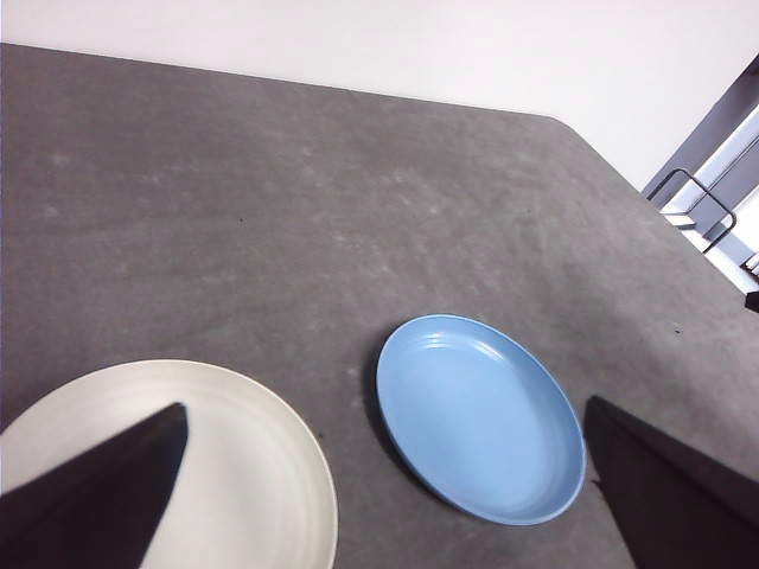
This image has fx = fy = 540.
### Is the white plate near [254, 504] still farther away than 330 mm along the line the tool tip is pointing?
no

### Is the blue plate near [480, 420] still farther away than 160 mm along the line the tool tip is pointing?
yes

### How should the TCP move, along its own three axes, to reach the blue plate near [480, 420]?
Move 80 mm to the right, 206 mm down and 296 mm forward.

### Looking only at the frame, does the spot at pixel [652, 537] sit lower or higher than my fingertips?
The spot at pixel [652, 537] is lower in the frame.

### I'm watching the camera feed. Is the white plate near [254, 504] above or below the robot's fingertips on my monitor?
The white plate near [254, 504] appears below the robot's fingertips in the photo.

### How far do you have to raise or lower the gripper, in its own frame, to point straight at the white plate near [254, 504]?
You'd move 187 mm down.

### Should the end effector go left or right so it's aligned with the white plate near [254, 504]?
Looks like left.

